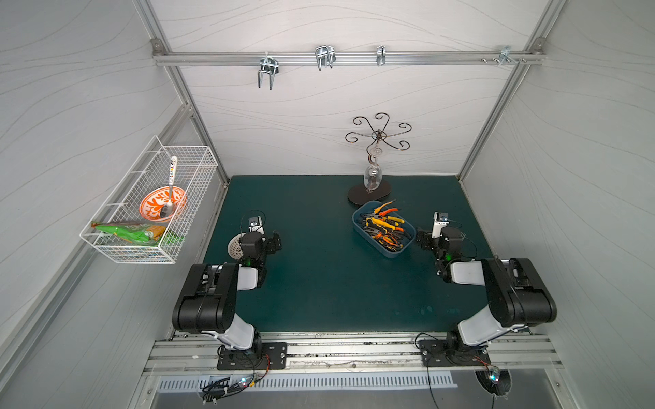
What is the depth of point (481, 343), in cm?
61.0
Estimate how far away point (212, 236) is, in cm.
102.8
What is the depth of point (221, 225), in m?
1.07
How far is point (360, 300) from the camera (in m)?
0.87
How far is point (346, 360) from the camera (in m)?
0.75
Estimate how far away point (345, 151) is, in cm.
115.8
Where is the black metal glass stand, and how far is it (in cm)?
(358, 196), 115.2 cm
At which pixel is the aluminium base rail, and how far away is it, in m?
(306, 353), 0.763 m
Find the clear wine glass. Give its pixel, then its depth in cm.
(372, 176), 100.9 cm
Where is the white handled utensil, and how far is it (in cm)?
(170, 205), 68.4 cm
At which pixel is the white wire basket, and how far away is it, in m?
(151, 212), 0.677 m
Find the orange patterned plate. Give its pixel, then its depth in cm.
(150, 205), 68.5 cm
